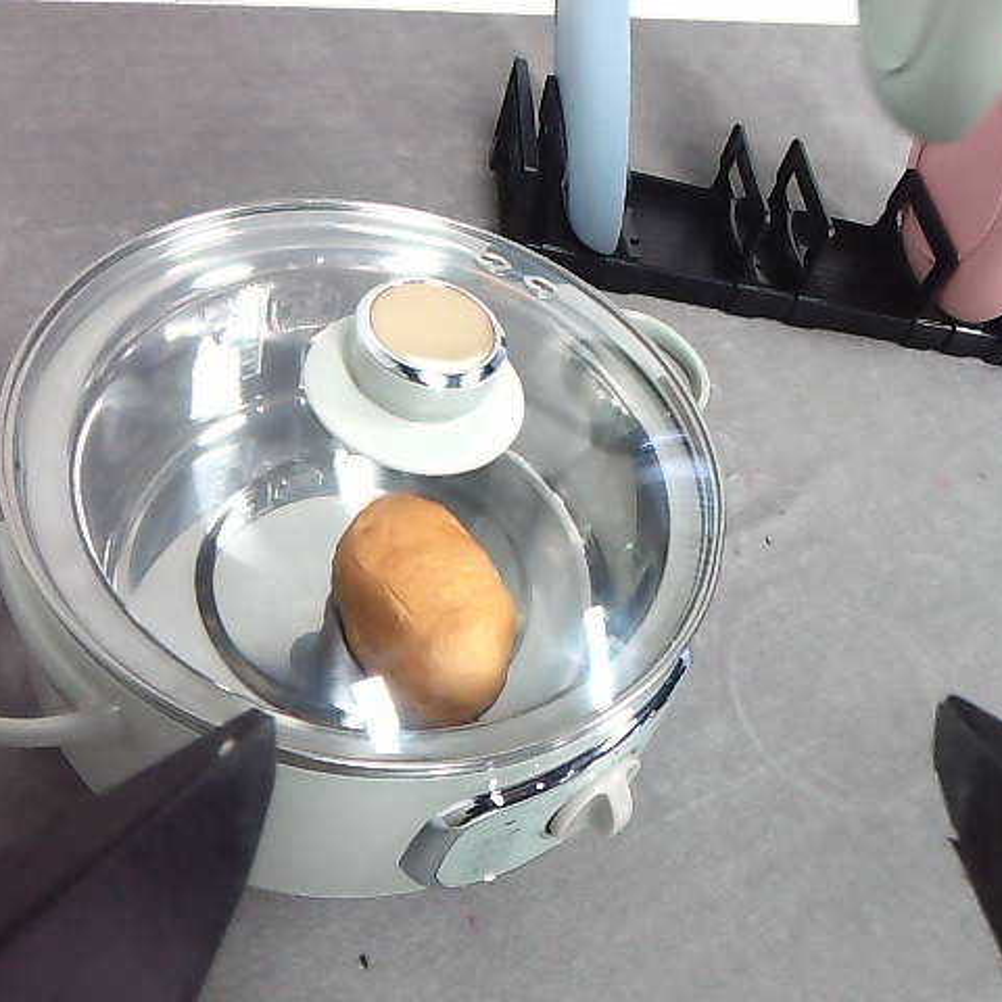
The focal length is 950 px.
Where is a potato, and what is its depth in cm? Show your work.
Pixel: (422, 600)
Edge pixels: (354, 522), (495, 698)
Span in the image = √((495 - 354)² + (698 - 522)²) = 226 px
Physical span ≈ 8.3 cm
Depth = focal length · physical span / span in the image = 950 · 8.3 / 226 = 34.9 cm
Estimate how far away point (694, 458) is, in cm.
38.4
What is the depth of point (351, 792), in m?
0.268
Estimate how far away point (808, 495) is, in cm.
59.0
